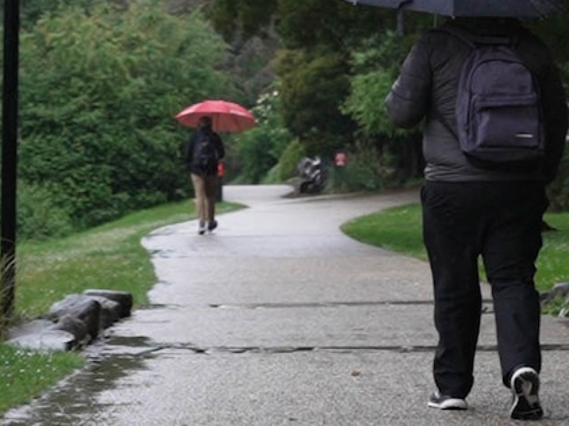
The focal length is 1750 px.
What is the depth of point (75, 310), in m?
11.562
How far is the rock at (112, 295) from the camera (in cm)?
1291.8
